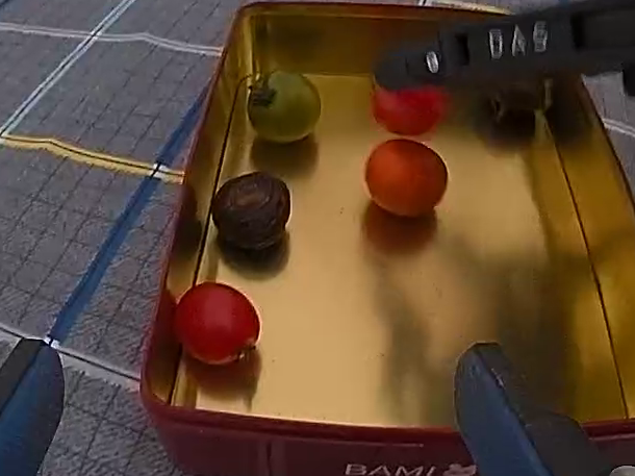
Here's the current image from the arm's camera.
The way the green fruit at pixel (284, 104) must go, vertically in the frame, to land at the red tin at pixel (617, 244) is down.
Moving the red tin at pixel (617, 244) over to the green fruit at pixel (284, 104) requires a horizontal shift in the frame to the left.
